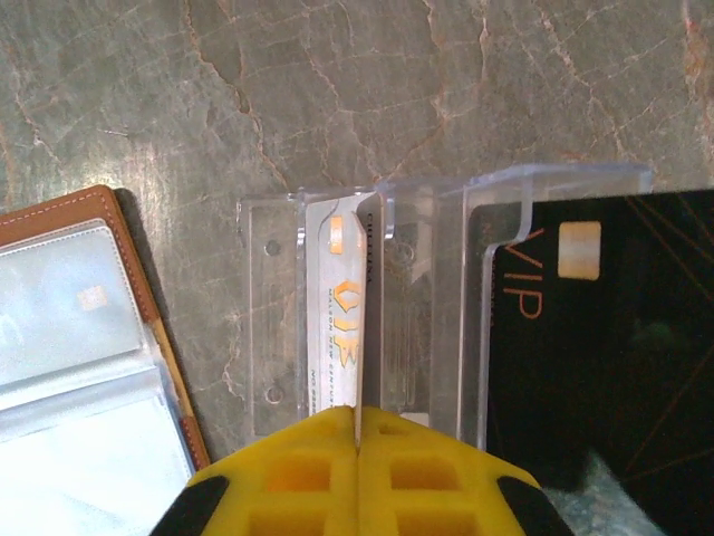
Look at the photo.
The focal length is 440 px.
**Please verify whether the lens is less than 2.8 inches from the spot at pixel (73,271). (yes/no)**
No.

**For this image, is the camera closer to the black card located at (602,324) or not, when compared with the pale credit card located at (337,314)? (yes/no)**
Yes.

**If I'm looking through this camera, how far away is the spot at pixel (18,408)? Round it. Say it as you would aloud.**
Seven inches.

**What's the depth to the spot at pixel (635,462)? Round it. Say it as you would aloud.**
Three inches.

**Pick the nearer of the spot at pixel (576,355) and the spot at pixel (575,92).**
The spot at pixel (576,355).

